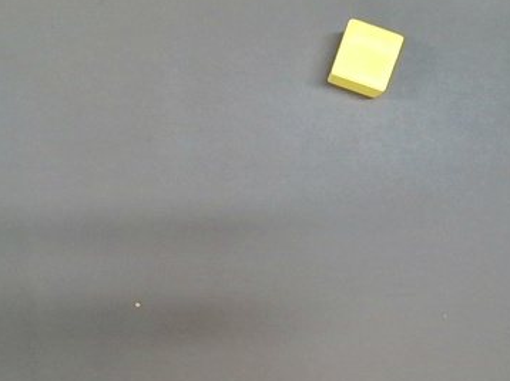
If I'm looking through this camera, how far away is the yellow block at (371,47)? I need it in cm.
about 48 cm
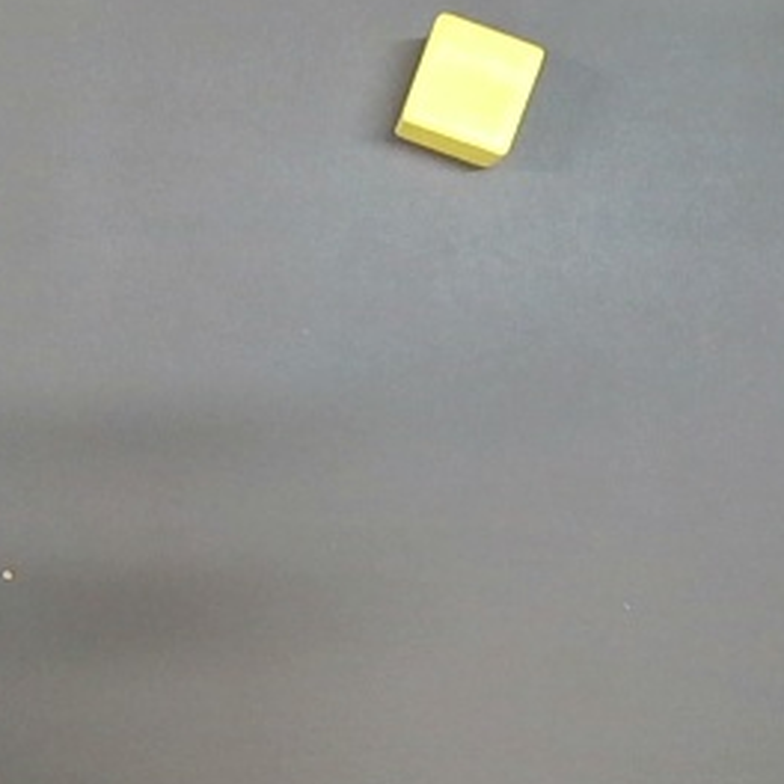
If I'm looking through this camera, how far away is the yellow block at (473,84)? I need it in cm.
about 51 cm
